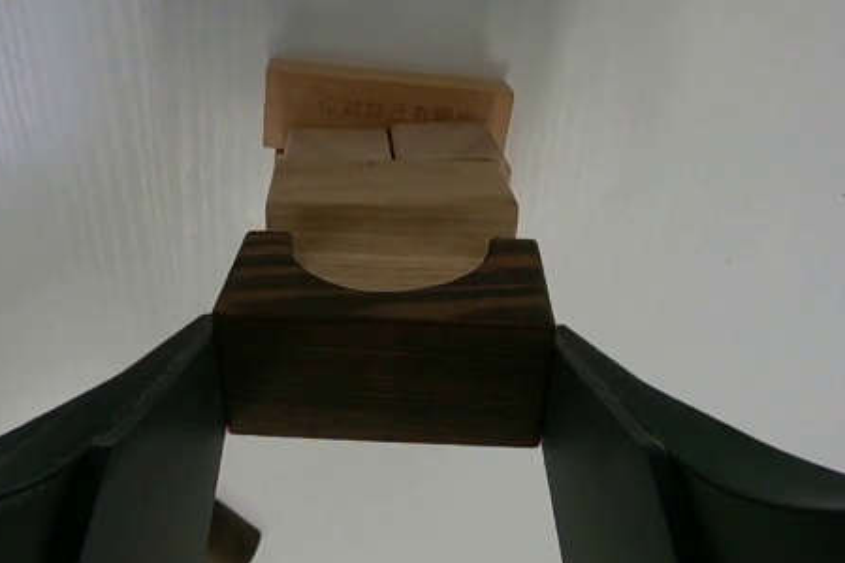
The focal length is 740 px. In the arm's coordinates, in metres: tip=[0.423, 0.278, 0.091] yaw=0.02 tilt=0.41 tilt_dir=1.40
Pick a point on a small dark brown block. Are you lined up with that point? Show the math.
Small dark brown block: at (443, 364)
Where the gripper would land: (378, 340)
Error right in the picture ~ 0.010 m
Error up in the picture ~ 0.008 m, ignoring height (the point only appears below the landing spot because of the viewpoint)
Picture right, in the arm's axes = (cos(yaw), sin(yaw)) = (cos(0.02), sin(0.02)) = (1.000, 0.020)
Picture up, in the arm's axes = (-sin(yaw), cos(yaw)) = (-0.020, 1.000)
Move = error right * picture right + error up * picture up = 0.010 * (1.000, 0.020) + 0.008 * (-0.020, 1.000) = (0.010, 0.008) m
Goal = tip + move = (0.423, 0.278) + (0.010, 0.008) = (0.433, 0.286) m
Distance to move = sqrt(0.010**2 + 0.008**2) = 0.013 m
Lined up (within 0.02 m)? 0.013 < 0.02, so yes
